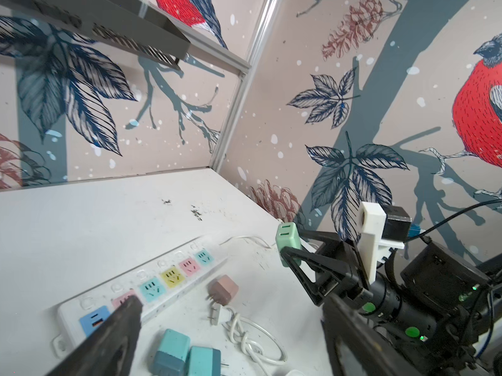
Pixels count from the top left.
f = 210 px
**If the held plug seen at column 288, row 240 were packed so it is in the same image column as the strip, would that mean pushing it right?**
no

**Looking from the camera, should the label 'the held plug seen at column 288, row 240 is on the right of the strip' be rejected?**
no

